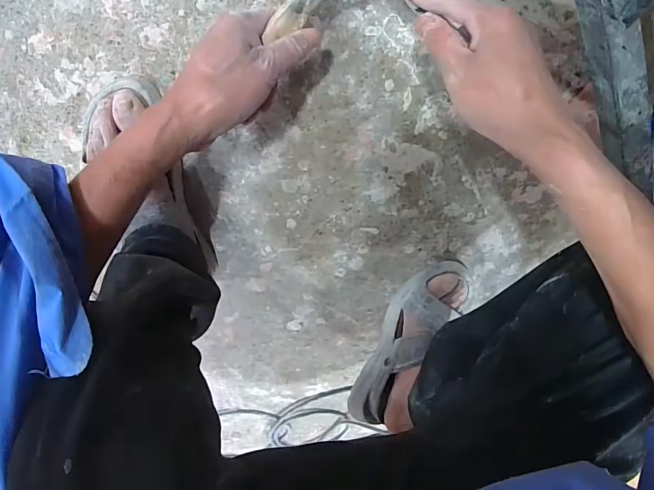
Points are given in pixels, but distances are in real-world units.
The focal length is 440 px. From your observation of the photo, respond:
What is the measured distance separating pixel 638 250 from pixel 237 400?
682 millimetres

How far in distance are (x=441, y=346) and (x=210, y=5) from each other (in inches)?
16.55

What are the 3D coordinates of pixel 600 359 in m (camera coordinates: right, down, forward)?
(0.210, 0.096, 0.292)

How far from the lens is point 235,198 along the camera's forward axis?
46.1cm

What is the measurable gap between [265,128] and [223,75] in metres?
0.156

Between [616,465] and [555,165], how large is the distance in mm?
259

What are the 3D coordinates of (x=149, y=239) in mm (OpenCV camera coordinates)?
(-161, -3, 376)

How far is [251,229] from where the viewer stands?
1.609ft

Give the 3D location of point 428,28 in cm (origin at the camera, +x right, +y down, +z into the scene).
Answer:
(6.3, -14.7, 27.0)

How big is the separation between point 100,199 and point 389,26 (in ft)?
0.909

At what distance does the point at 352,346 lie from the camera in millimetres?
648

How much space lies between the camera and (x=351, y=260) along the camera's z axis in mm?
532

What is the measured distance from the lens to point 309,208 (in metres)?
0.476

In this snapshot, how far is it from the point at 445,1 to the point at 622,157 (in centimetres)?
21.6

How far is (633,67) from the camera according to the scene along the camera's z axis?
263 mm

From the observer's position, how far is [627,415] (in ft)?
0.898

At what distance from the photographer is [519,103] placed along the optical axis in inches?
8.84

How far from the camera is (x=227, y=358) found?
64.4 cm
